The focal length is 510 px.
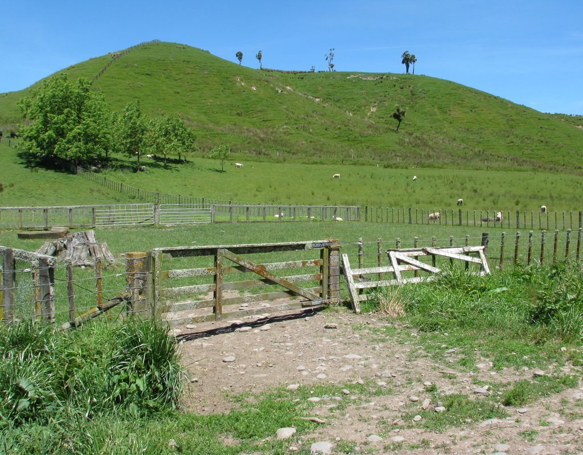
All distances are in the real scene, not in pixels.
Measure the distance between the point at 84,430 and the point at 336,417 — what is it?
7.92 ft

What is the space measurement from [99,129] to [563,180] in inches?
1884

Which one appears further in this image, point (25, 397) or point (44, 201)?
point (44, 201)

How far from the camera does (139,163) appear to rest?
55594 mm

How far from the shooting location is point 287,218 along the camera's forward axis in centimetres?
3628

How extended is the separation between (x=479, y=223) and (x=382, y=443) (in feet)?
107

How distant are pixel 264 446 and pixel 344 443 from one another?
28.5 inches

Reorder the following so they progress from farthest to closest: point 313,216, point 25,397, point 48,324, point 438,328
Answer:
point 313,216 → point 438,328 → point 48,324 → point 25,397

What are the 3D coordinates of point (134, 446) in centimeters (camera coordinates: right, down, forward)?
(-127, 176, 410)

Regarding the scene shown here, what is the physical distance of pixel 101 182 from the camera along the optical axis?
46625 mm

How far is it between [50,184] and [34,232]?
1051 inches

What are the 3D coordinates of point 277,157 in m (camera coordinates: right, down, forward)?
(-1.94, -9.74, 70.62)

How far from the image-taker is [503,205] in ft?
135

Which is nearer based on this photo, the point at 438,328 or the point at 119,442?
the point at 119,442

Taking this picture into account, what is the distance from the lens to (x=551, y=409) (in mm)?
5195

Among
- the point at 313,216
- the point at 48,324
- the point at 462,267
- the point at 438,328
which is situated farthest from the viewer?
the point at 313,216

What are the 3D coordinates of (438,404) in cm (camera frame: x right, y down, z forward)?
(157, 190, 544)

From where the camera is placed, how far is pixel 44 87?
50.0m

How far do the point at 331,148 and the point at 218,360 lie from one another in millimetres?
71838

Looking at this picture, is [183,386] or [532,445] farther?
[183,386]

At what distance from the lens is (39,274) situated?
635 centimetres

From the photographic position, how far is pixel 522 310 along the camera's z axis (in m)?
9.38

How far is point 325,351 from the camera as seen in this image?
297 inches
